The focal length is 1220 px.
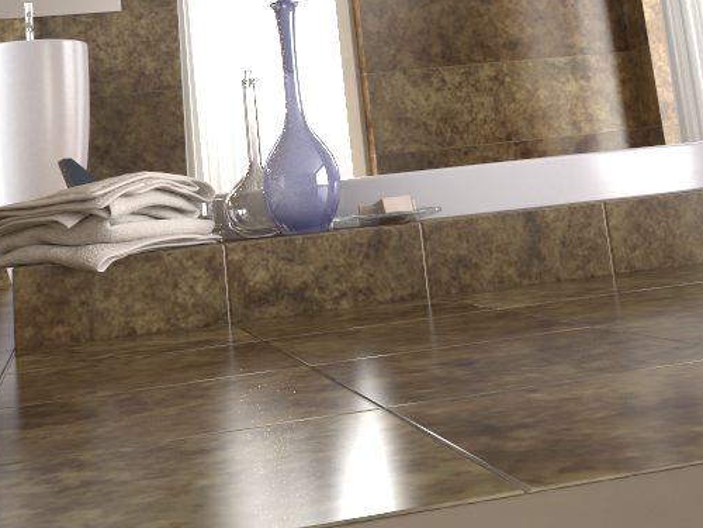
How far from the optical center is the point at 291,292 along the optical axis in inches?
81.5

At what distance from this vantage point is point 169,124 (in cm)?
519

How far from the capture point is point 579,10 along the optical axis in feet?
18.3

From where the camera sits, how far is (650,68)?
5475 millimetres

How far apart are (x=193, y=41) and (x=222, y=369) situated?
12.9ft

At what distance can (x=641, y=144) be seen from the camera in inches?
223

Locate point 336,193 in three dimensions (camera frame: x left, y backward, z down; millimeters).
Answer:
(25, -2124, -118)

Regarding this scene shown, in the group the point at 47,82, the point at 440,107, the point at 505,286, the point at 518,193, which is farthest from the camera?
the point at 440,107

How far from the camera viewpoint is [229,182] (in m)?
5.21

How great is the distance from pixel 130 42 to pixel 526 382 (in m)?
4.29

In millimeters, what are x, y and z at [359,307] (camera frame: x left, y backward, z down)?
(-13, -2071, 65)

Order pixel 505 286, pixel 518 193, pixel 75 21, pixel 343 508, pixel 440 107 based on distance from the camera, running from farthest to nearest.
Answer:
pixel 440 107 → pixel 75 21 → pixel 518 193 → pixel 505 286 → pixel 343 508

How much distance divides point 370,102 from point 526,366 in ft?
13.9

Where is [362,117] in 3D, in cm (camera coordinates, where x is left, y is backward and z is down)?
(-5, -549, -64)

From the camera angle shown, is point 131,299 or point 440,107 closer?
point 131,299

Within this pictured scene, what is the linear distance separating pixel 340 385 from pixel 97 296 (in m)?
0.86

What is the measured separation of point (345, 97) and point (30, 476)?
4597mm

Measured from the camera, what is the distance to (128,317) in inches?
79.3

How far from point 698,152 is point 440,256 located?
2.08 feet

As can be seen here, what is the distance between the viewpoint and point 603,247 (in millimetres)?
2187

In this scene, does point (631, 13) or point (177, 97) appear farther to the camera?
point (631, 13)

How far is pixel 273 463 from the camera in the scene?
894mm

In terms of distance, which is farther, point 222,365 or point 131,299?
point 131,299
